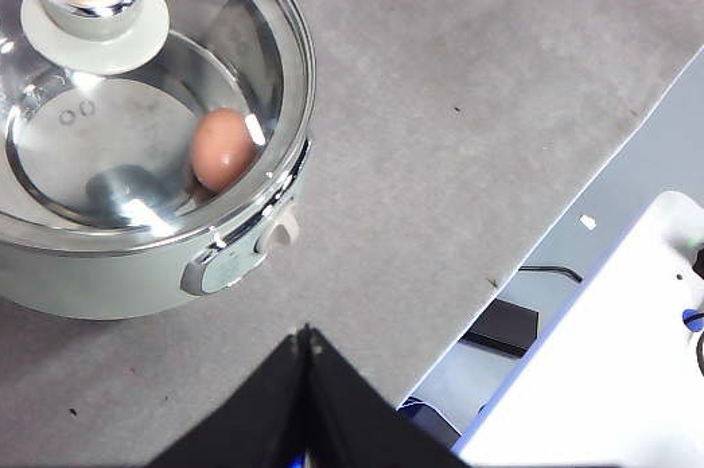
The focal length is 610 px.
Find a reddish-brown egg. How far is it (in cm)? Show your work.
Pixel: (221, 148)
Opposite edges: (196, 172), (245, 123)
Apparent size = sqrt((245 - 196)**2 + (172 - 123)**2) = 69 px
Real size ~ 4.6 cm
Depth = focal length * real size / apparent size = 610 * 4.6 / 69 = 40.7 cm
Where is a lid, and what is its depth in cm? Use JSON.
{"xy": [26, 132], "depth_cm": 41.8}
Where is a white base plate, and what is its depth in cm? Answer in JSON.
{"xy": [618, 361], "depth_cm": 48.3}
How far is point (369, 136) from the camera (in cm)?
52.2
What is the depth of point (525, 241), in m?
0.510
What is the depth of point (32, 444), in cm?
38.3
